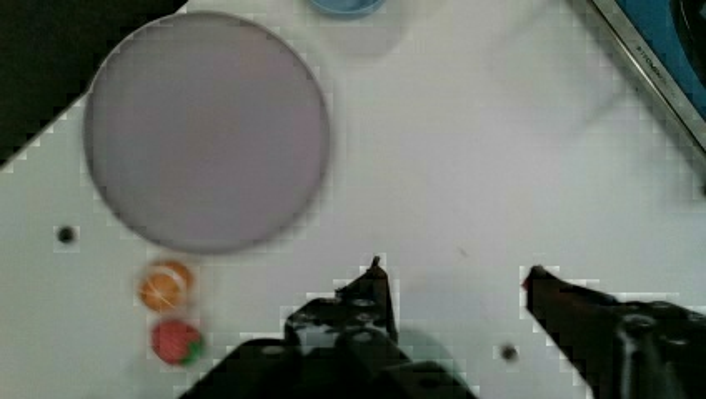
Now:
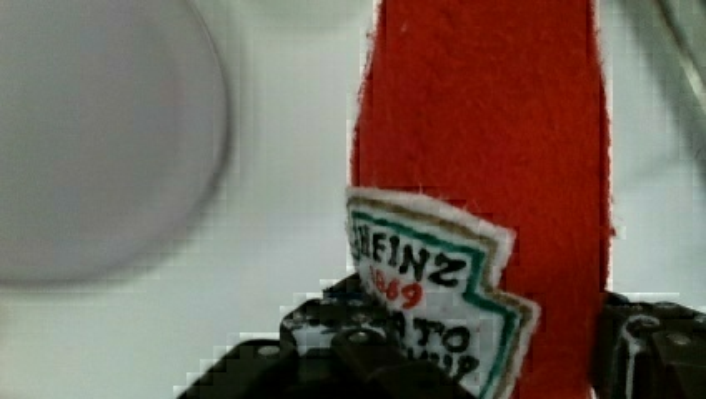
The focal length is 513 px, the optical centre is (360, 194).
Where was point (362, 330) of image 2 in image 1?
on the gripper
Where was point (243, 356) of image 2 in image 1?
on the gripper
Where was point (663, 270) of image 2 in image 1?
[480, 235]
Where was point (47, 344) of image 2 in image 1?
[115, 352]
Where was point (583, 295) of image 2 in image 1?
moved
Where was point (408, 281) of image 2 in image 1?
moved
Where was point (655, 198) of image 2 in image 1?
[469, 193]
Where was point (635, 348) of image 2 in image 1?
on the gripper
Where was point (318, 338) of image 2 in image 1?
moved
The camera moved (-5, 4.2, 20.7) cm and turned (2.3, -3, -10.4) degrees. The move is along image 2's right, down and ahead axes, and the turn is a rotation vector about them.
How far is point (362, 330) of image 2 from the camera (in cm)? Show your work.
In image 1: it moves with the camera, so can't triangulate
Depth by eye ≈ 11.2 cm
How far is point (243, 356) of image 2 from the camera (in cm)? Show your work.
In image 1: it moves with the camera, so can't triangulate
Depth by eye ≈ 10.0 cm
